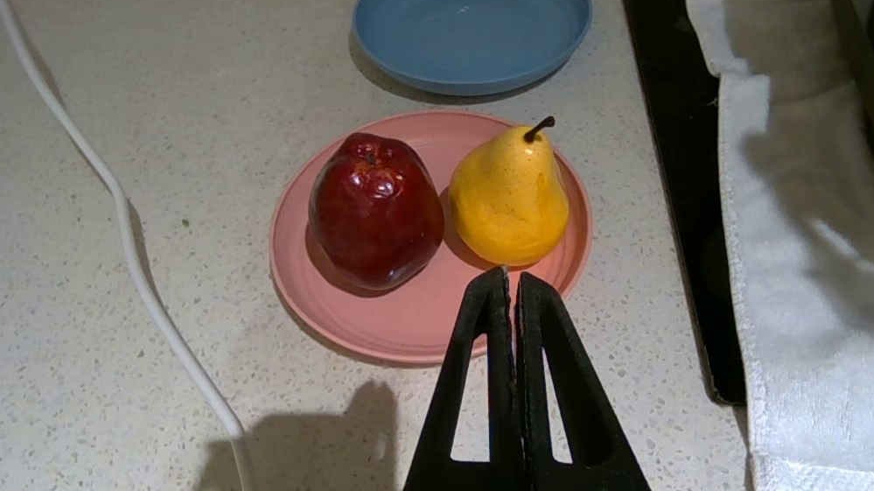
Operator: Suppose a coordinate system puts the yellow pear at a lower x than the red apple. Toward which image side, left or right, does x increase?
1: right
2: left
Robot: 2
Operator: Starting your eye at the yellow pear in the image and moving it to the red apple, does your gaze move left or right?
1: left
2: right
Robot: 1
